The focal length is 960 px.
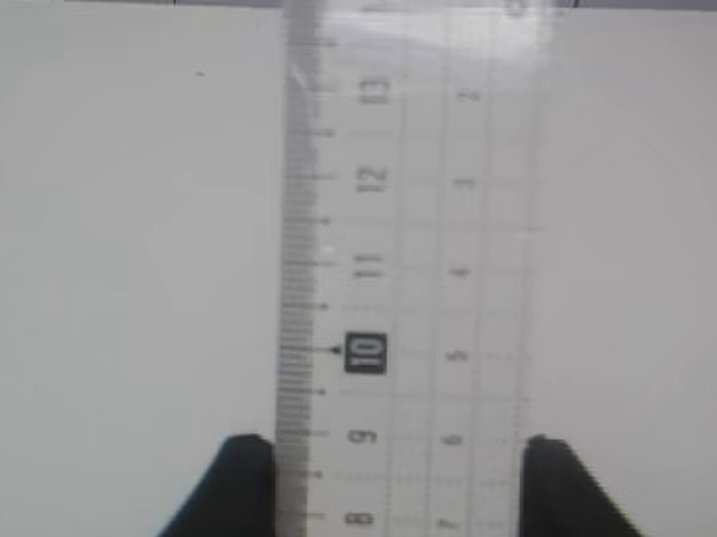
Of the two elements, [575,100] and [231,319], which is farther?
[575,100]

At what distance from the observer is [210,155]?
525 mm

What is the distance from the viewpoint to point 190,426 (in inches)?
13.65

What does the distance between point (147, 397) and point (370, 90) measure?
0.276 m

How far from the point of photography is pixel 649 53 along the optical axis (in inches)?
29.63

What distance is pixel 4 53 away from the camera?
1.991 feet

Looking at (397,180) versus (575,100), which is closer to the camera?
(397,180)

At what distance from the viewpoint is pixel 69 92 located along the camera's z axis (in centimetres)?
57.1

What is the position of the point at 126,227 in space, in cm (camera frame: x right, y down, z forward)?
(-10.9, -1.9, 45.4)

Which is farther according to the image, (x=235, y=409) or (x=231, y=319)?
(x=231, y=319)

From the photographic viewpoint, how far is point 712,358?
417 millimetres

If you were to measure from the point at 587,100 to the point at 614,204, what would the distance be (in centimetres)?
14.9

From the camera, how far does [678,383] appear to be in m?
0.400

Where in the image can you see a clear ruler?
[407,211]

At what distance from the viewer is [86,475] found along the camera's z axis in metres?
0.322

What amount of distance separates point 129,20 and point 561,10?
0.365 meters

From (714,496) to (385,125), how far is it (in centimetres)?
29.1

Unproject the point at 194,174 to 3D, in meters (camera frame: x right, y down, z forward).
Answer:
(-0.086, -0.049, 0.504)
